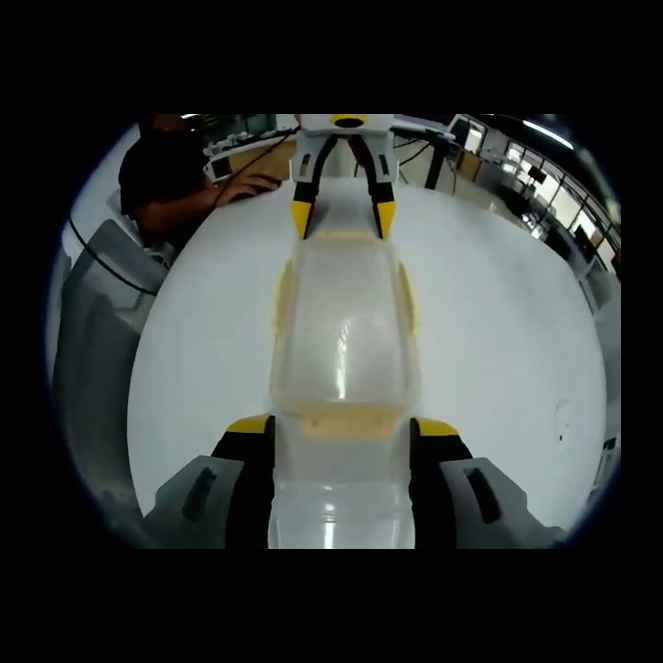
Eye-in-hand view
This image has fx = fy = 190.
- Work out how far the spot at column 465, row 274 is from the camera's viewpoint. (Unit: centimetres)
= 18.7
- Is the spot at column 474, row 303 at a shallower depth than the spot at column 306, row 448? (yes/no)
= No
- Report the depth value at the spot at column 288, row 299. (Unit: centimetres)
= 16.7
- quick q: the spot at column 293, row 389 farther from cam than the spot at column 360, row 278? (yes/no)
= No
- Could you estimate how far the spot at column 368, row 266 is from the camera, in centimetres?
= 18.4
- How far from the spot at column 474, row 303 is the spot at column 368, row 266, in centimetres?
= 12.3
